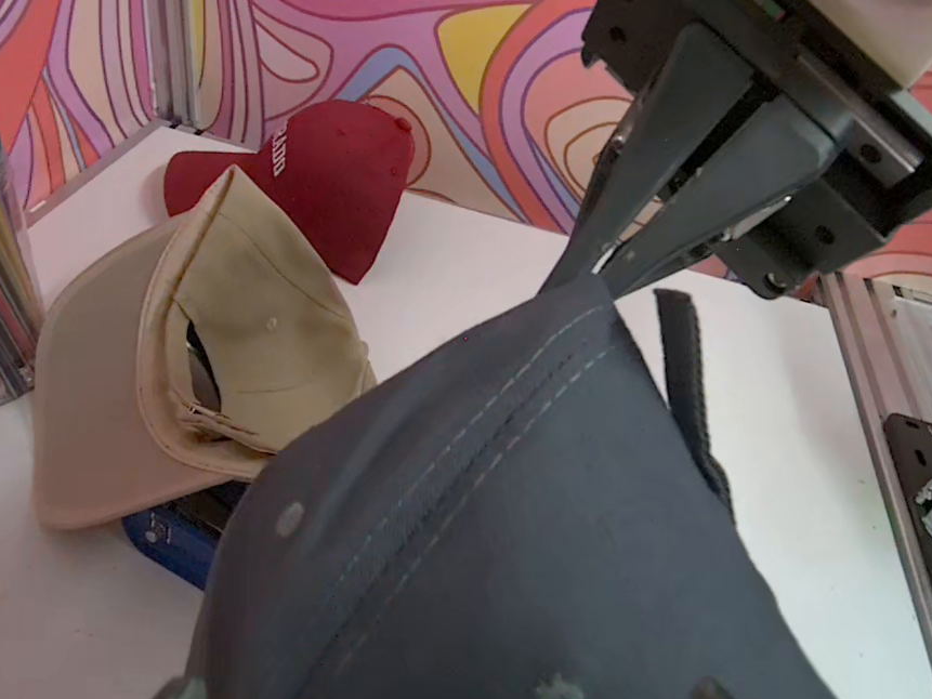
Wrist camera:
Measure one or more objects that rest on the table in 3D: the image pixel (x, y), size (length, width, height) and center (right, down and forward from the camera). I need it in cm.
blue object: [163, 535]; [5.4, 1.6, 2.9]; [-16.4, 10.0, 40.1] cm

